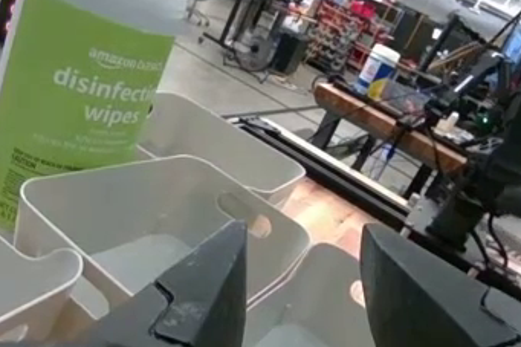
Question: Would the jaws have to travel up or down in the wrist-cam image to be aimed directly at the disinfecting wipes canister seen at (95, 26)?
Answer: Up

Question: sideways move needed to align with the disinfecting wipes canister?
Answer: Left by 11.3 centimetres

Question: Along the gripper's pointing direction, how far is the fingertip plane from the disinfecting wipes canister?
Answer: About 21.4 centimetres

